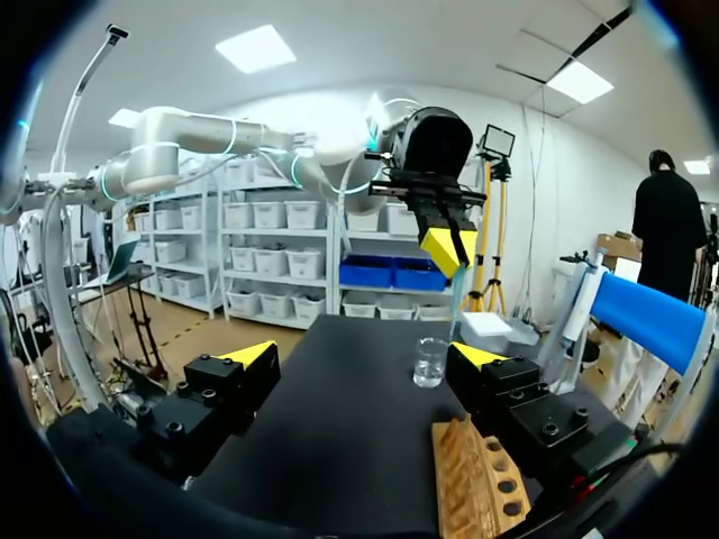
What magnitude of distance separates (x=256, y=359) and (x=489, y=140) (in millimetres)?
1838

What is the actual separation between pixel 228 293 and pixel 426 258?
2019 millimetres

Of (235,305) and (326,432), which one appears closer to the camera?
(326,432)

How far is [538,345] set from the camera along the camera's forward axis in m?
0.499

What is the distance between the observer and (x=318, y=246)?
2.297 metres

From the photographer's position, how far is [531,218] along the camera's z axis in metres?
2.095

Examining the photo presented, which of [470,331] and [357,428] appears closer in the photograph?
[357,428]

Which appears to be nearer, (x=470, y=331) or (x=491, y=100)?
(x=470, y=331)

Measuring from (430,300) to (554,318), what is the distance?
175.7 centimetres

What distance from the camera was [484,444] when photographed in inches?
6.76

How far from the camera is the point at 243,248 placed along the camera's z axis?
2068 mm

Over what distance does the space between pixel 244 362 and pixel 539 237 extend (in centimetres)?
287.7

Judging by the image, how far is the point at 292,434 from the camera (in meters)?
0.277

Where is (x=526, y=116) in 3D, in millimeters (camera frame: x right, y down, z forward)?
(1910, -1721, 1899)

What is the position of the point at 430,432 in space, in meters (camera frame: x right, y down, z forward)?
(0.104, 0.265, 0.287)

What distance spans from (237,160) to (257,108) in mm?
1019

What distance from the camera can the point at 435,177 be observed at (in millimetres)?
228

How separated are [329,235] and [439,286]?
3.166 feet

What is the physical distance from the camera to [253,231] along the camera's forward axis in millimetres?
1963

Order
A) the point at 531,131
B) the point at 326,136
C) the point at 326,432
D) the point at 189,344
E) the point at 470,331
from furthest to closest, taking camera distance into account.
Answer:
the point at 531,131, the point at 189,344, the point at 470,331, the point at 326,136, the point at 326,432

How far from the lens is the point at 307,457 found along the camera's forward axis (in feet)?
0.772

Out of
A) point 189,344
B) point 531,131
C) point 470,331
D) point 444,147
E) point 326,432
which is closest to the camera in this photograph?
point 444,147

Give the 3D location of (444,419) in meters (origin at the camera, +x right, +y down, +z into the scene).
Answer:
(0.133, 0.261, 0.314)
